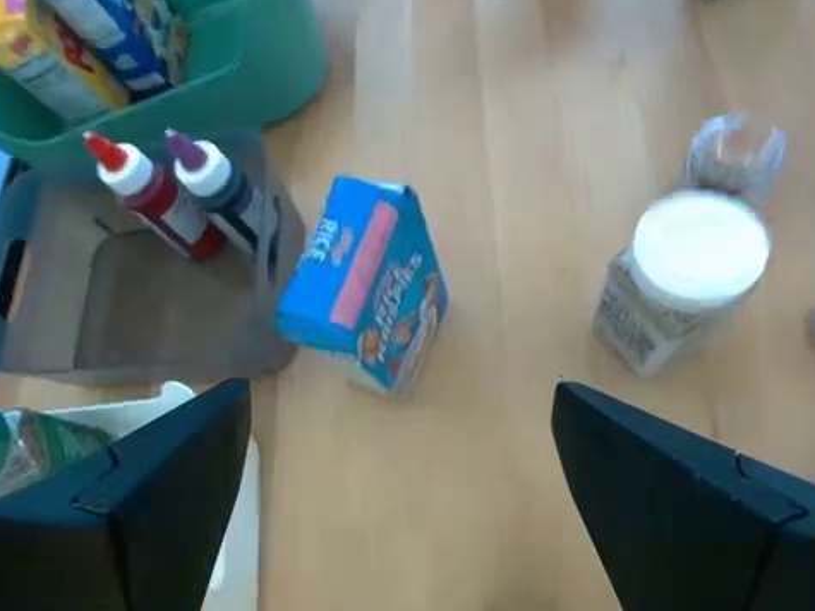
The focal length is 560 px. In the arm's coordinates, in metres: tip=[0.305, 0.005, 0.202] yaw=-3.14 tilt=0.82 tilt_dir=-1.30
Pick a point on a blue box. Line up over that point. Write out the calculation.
Blue box: at (364, 287)
Going straight down, the gripper lands at: (480, 503)
Error right in the image ≈ -0.030 m
Error up in the image ≈ 0.072 m
Image right, in the arm's axes = (cos(yaw), sin(yaw)) = (cos(-3.14), sin(-3.14)) = (-1.000, -0.002)
Image up, in the arm's axes = (-sin(yaw), cos(yaw)) = (0.002, -1.000)
Move = error right × image right + error up × image up = -0.030 × (-1.000, -0.002) + 0.072 × (0.002, -1.000) = (0.030, -0.072) m
Goal = tip + move = (0.305, 0.005) + (0.030, -0.072) = (0.335, -0.067) m
Distance to move = √(0.030² + (-0.072)²) = 0.078 m
Lined up before the move (within 0.02 m)? 0.078 ≥ 0.02, so no
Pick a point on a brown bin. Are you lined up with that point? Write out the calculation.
Brown bin: at (146, 302)
Going straight down, the gripper lands at: (480, 503)
Error right in the image ≈ -0.225 m
Error up in the image ≈ 0.144 m
Image right, in the arm's axes = (cos(yaw), sin(yaw)) = (cos(-3.14), sin(-3.14)) = (-1.000, -0.002)
Image up, in the arm's axes = (-sin(yaw), cos(yaw)) = (0.002, -1.000)
Move = error right × image right + error up × image up = -0.225 × (-1.000, -0.002) + 0.144 × (0.002, -1.000) = (0.225, -0.144) m
Goal = tip + move = (0.305, 0.005) + (0.225, -0.144) = (0.530, -0.139) m
Distance to move = √(0.225² + (-0.144)²) = 0.267 m
Lined up (within 0.02 m)? 0.267 ≥ 0.02, so no
